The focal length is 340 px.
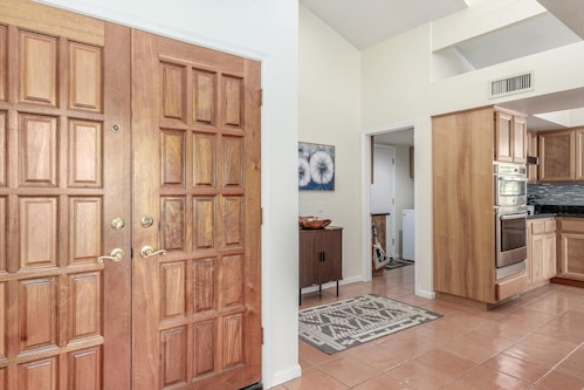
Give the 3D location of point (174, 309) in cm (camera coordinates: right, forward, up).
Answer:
(-65, 189, -63)

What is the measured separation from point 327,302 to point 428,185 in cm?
187

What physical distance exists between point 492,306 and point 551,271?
1672 millimetres

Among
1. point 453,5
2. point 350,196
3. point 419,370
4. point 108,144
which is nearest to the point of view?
point 108,144

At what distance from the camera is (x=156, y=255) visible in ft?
5.96

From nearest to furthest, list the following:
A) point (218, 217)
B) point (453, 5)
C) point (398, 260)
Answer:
1. point (218, 217)
2. point (453, 5)
3. point (398, 260)

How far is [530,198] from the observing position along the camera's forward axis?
18.4 ft

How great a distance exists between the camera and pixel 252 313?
7.18 feet

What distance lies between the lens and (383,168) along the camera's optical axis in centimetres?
638

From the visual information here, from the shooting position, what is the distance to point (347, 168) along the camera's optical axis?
4.84 metres

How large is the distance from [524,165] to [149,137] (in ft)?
14.1

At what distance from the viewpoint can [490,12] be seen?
3721 mm

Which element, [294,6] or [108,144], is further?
[294,6]

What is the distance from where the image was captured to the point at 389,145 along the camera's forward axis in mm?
6518

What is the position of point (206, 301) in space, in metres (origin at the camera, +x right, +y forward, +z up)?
(-0.50, 2.01, -0.62)

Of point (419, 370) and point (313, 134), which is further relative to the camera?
point (313, 134)

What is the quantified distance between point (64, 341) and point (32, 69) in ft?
4.08

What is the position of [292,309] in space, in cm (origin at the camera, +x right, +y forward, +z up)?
(-1, 238, -77)

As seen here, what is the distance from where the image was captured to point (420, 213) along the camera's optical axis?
4381 mm

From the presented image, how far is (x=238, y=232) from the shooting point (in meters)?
2.13

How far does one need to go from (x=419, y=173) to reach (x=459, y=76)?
1.19m

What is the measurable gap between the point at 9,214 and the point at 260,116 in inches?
54.7

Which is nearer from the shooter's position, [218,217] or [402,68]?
[218,217]
